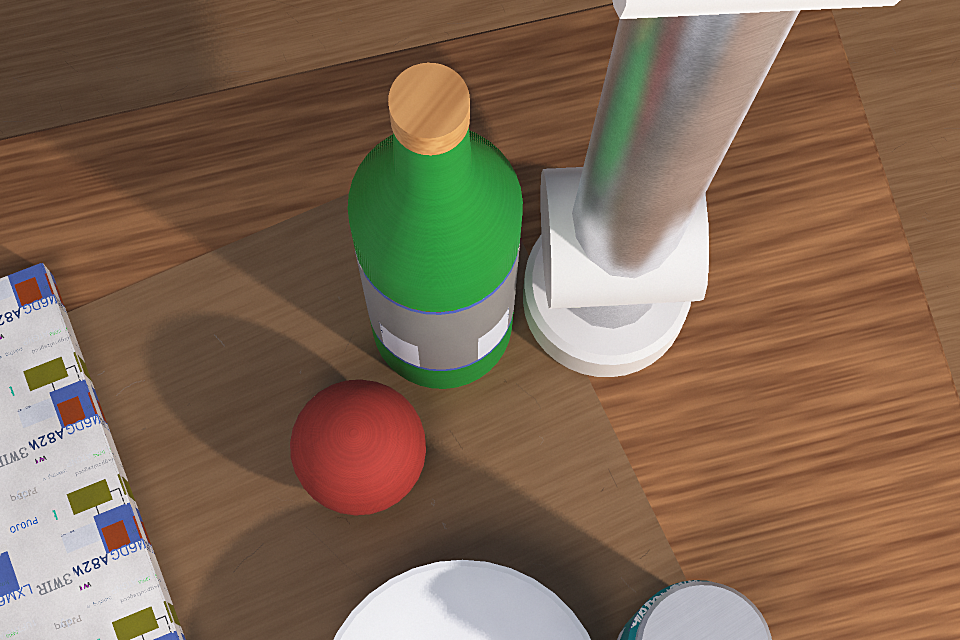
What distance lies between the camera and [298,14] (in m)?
1.707

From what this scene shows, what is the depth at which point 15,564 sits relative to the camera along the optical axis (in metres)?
0.843

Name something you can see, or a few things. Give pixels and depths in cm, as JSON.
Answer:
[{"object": "bottle", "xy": [436, 235], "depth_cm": 68.8}]

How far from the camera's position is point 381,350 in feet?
2.897

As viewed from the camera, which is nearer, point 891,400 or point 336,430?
point 336,430

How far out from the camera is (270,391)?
893 mm

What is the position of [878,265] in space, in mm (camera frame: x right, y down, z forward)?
(218, -30, 915)

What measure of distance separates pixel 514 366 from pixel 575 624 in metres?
0.152

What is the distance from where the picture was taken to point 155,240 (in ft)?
3.007

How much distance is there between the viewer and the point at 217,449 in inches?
34.83

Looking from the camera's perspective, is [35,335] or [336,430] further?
[35,335]

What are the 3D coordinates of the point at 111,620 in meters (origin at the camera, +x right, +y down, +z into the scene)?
(-0.184, 0.150, 0.836)

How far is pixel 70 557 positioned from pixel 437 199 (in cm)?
30.7

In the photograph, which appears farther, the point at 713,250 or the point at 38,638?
the point at 713,250

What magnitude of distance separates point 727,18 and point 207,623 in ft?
1.668

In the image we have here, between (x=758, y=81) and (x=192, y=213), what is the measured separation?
1.496 feet

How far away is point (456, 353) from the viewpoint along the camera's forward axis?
82.5 centimetres

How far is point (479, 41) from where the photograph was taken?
0.950 metres
